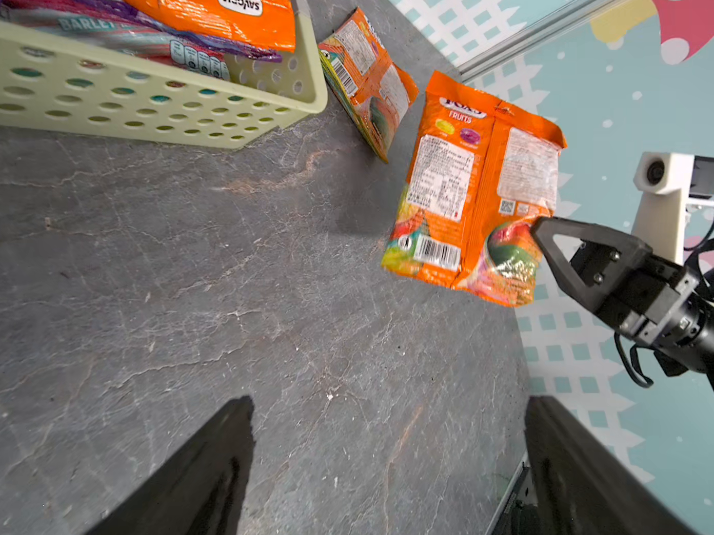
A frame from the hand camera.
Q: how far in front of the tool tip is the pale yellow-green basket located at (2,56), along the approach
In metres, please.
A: Looks like 0.062 m.
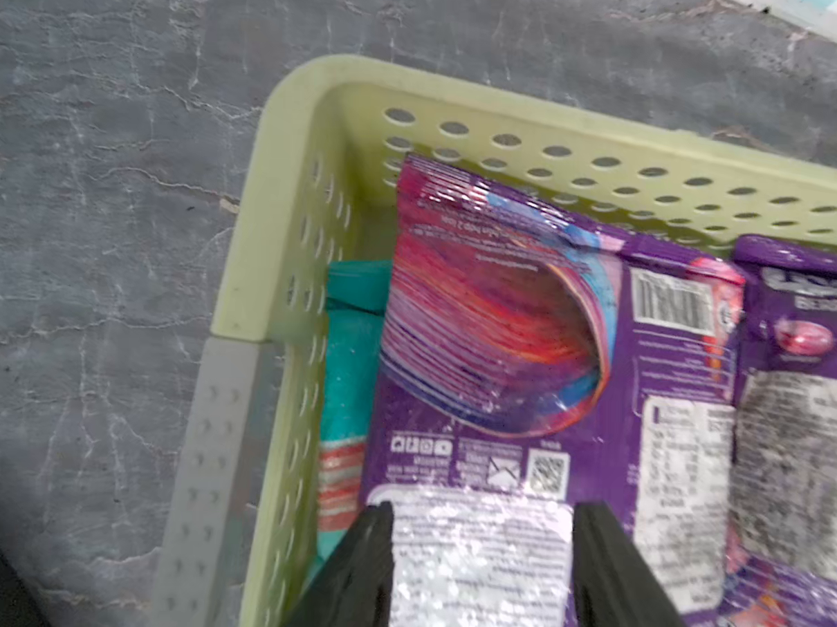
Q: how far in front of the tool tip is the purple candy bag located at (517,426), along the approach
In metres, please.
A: Looks like 0.036 m.
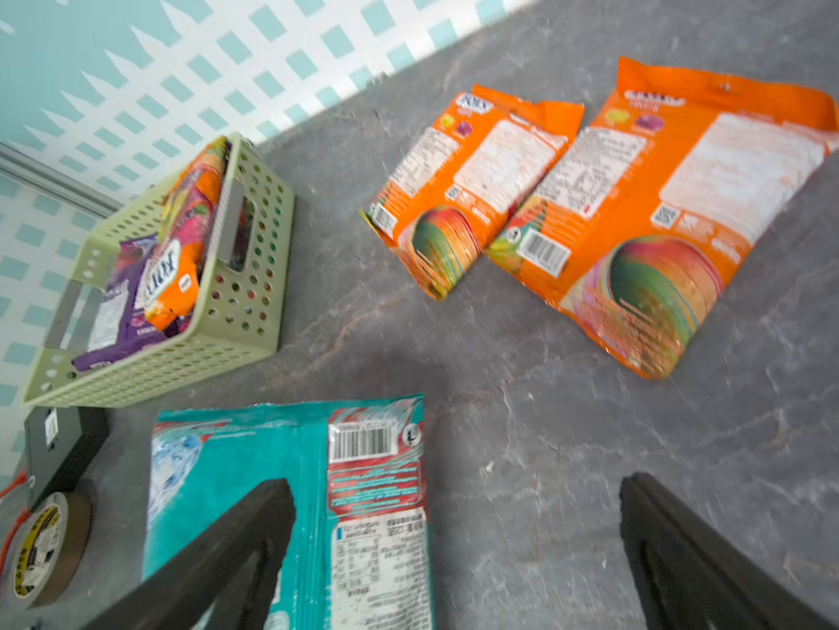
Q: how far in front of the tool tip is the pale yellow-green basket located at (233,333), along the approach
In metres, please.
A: Looks like 0.196 m.
